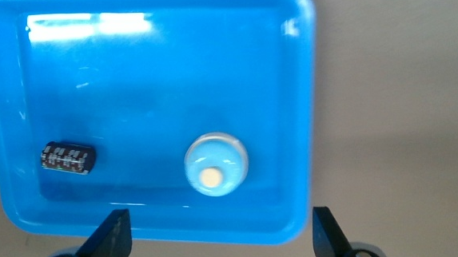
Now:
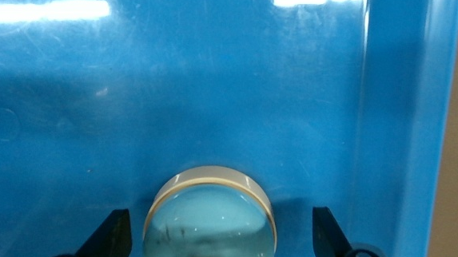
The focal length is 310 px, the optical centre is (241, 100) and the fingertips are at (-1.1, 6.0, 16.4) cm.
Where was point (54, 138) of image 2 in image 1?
[144, 118]
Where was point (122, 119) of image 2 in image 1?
[175, 109]
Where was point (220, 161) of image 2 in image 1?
[221, 130]
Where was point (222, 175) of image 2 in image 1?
[222, 136]
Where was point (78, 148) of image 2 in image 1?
[155, 122]
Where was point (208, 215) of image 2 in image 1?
[214, 151]
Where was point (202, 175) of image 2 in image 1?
[213, 135]
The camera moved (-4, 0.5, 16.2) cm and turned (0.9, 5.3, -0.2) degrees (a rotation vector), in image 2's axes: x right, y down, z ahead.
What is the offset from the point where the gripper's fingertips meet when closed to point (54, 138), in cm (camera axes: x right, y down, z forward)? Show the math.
In image 1: (144, 118)
Lens distortion: small
With the camera's turn undone = (144, 118) rotated by (-0.9, -5.3, 0.2) degrees = (111, 123)
Disparity in x = 111 − 54 = 57 px
Pixels from centre = 111 − 241 = -130 px
Depth = (focal length × move right − pixels from centre × move ahead) ÷ disparity = (310 × (-4) − (-130) × 16.2) ÷ 57 = (-1240 − (-2106)) ÷ 57 = 866 ÷ 57 = 15.2 cm
Right of the camera = (x − centre x) × depth ÷ focal length = (54 − 241) × 15.2 ÷ 310 = -9.2 cm
Down from the camera = (y − centre y) × depth ÷ focal length = (138 − 100) × 15.2 ÷ 310 = 1.9 cm
Offset = (right, down, depth) − fingertips = (-9.2, 1.9, 15.2) − (-1.1, 6.0, 16.4) = (-8.1, -4.1, -1.2) cm
Between the fingers? no
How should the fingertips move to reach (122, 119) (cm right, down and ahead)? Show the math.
In image 1: (175, 109)
Lens distortion: small
With the camera's turn undone = (175, 109) rotated by (-0.9, -5.3, 0.2) degrees = (144, 114)
Disparity in x = 144 − 122 = 22 px
Pixels from centre = 144 − 241 = -97 px
Depth = (focal length × move right − pixels from centre × move ahead) ÷ disparity = (310 × (-4) − (-97) × 16.2) ÷ 22 = (-1240 − (-1571.4)) ÷ 22 = 331.4 ÷ 22 = 15.1 cm
Right of the camera = (x − centre x) × depth ÷ focal length = (122 − 241) × 15.1 ÷ 310 = -5.8 cm
Down from the camera = (y − centre y) × depth ÷ focal length = (119 − 100) × 15.1 ÷ 310 = 0.9 cm
Offset = (right, down, depth) − fingertips = (-5.8, 0.9, 15.1) − (-1.1, 6.0, 16.4) = (-4.7, -5.1, -1.3) cm
Between the fingers? no
